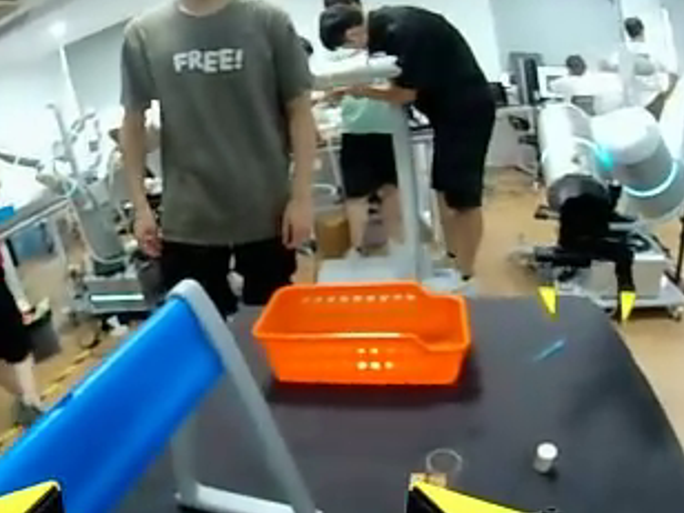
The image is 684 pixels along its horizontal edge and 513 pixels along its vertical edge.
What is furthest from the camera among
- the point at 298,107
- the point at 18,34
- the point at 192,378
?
the point at 18,34

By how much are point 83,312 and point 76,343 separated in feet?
0.938

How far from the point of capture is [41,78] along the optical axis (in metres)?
4.988

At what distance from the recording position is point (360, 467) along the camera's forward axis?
19.71 inches

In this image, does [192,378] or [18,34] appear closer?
[192,378]

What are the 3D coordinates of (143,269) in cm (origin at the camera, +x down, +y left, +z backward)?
(6.4, 113.9, -255.0)

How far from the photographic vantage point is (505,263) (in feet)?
9.190

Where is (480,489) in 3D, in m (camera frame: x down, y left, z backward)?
(0.240, -0.162, -0.450)

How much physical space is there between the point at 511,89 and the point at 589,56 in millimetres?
1224

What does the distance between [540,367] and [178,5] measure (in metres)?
1.049

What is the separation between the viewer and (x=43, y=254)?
14.742ft

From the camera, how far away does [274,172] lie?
3.781ft

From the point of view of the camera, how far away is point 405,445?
528mm

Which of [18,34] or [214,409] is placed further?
[18,34]

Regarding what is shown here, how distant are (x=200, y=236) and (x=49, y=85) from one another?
5.769 metres

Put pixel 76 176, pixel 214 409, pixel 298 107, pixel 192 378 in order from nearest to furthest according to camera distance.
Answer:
pixel 192 378 → pixel 214 409 → pixel 298 107 → pixel 76 176

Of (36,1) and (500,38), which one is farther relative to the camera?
(500,38)

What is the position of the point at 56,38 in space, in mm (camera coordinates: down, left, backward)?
(-2822, 3243, -4550)

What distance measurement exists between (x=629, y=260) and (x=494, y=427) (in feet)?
0.881

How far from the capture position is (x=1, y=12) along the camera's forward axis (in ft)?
9.806

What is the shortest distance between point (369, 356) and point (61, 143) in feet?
9.982

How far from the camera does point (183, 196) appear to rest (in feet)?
3.691

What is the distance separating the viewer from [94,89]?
5.383m
